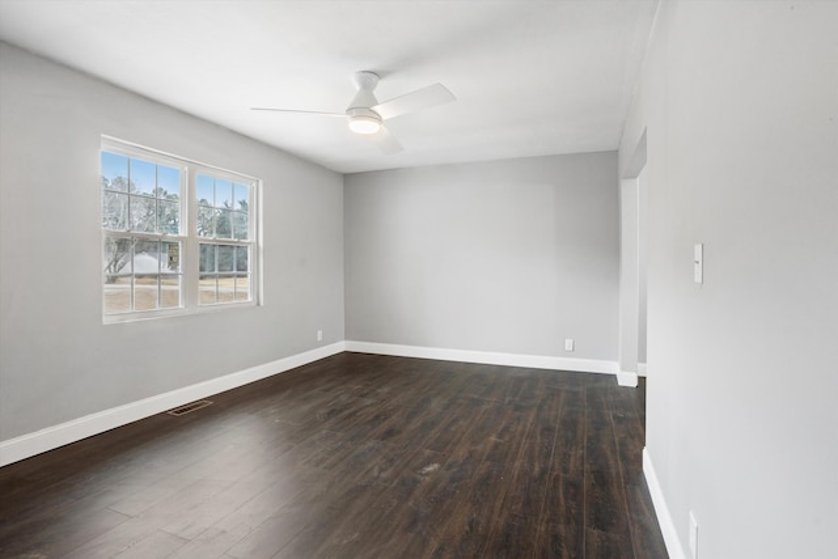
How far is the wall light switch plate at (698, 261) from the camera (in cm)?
142.2
